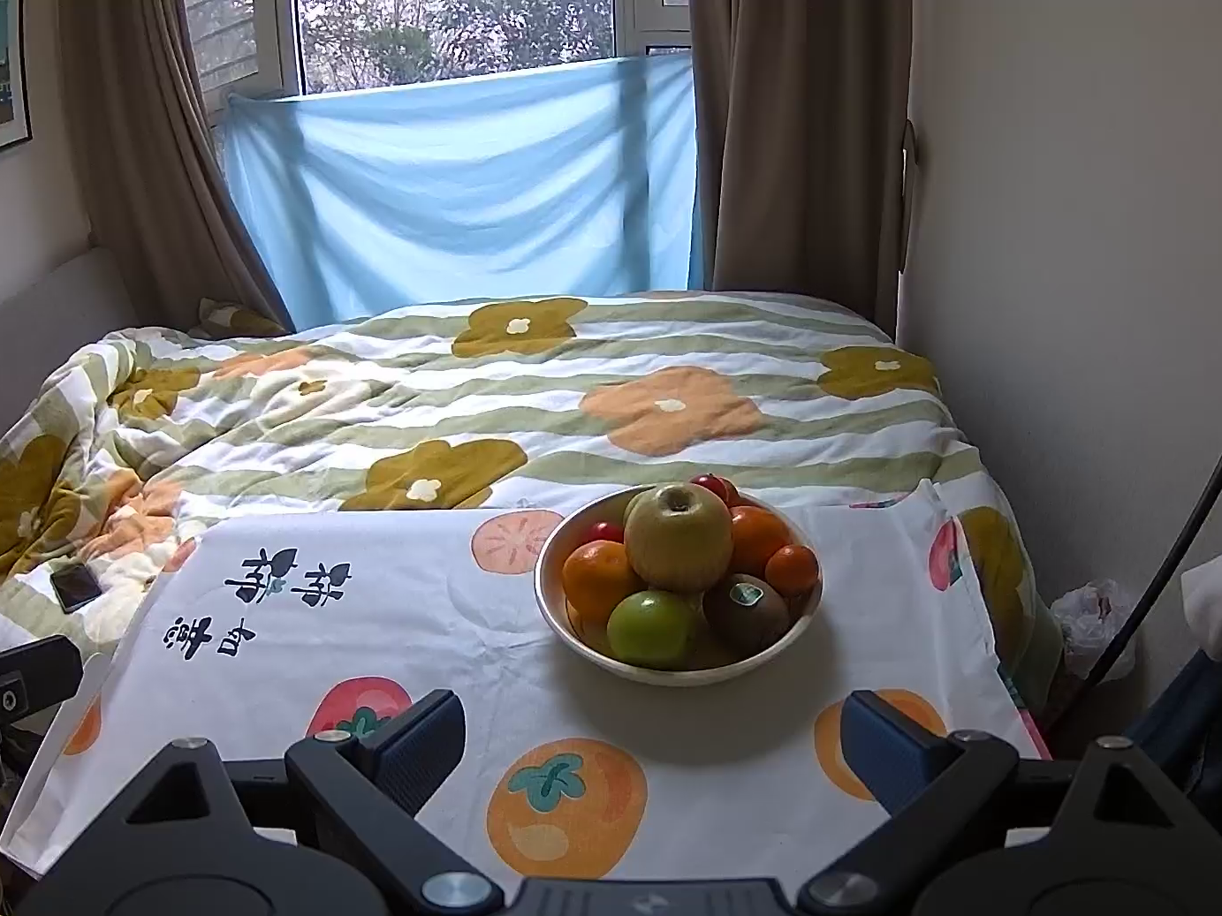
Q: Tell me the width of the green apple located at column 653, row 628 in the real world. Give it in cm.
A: 5.6 centimeters
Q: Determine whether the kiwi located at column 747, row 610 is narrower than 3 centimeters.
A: no
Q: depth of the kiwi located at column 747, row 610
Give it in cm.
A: 41.8 centimeters
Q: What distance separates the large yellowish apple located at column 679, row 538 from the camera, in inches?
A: 16.1 inches
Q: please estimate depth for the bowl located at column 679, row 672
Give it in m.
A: 0.413 meters
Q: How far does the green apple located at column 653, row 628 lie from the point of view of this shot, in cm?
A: 39.9 centimeters
